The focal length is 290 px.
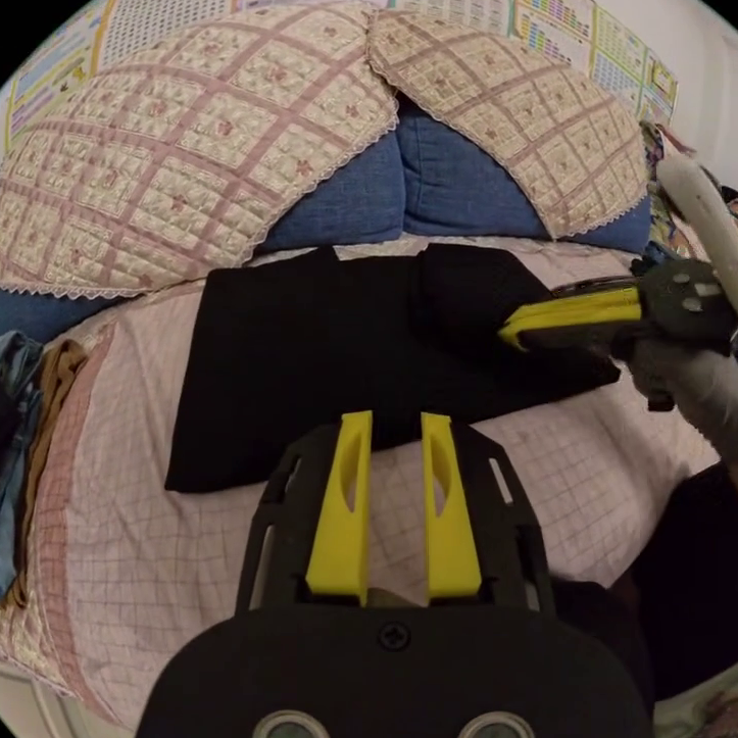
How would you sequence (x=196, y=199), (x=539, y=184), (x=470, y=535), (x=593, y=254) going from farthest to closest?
1. (x=593, y=254)
2. (x=539, y=184)
3. (x=196, y=199)
4. (x=470, y=535)

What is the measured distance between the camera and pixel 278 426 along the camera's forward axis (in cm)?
33.3

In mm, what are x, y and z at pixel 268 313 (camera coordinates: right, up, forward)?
(-171, 97, 479)

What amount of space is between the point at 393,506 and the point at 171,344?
1.508 ft

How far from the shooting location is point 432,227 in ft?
2.64

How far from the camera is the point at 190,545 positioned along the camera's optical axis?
0.23 metres

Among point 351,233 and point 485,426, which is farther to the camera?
point 351,233

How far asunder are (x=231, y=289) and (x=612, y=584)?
785mm

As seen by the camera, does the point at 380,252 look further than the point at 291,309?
Yes

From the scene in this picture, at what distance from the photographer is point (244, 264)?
2.102 feet

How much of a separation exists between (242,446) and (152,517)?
14.1 centimetres

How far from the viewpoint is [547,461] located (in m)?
0.30

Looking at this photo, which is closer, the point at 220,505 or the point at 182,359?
the point at 220,505

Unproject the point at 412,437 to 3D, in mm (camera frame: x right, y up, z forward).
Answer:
(51, -79, 327)

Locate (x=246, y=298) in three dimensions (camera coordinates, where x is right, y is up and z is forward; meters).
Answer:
(-0.228, 0.135, 0.512)

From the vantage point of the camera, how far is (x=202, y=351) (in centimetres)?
41.8

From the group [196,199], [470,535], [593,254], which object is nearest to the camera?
[470,535]

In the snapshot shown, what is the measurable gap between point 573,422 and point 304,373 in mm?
389

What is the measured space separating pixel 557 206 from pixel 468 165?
34.8 centimetres

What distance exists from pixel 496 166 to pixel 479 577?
95.6 centimetres

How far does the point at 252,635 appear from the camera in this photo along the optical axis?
0.130 feet

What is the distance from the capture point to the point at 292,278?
0.56 metres

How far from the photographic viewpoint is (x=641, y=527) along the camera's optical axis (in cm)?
23.2
